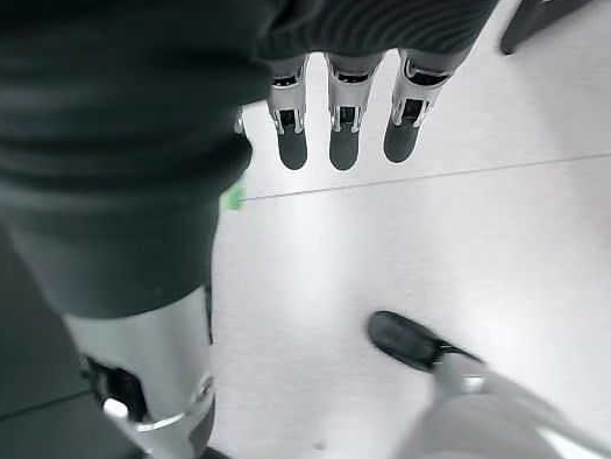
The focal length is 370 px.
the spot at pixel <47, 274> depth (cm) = 6
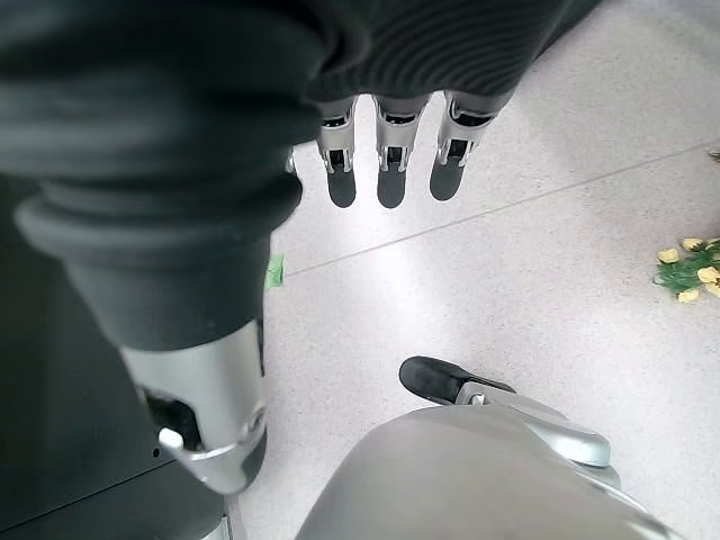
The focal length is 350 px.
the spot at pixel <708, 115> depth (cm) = 54
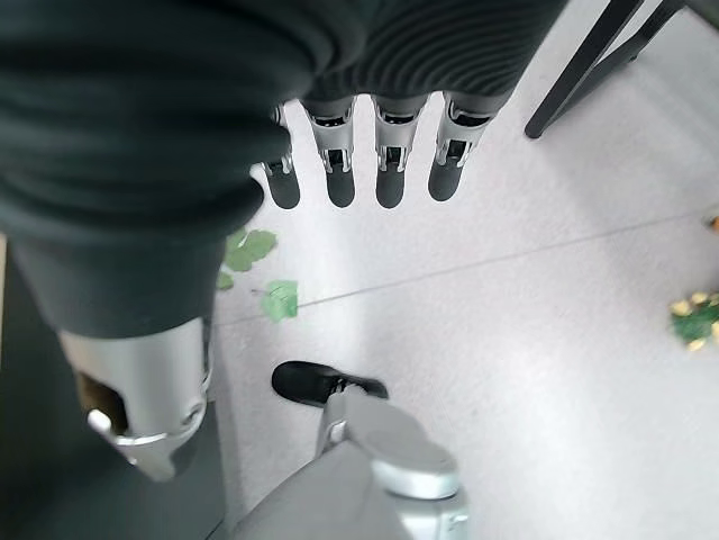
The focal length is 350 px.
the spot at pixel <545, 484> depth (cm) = 52
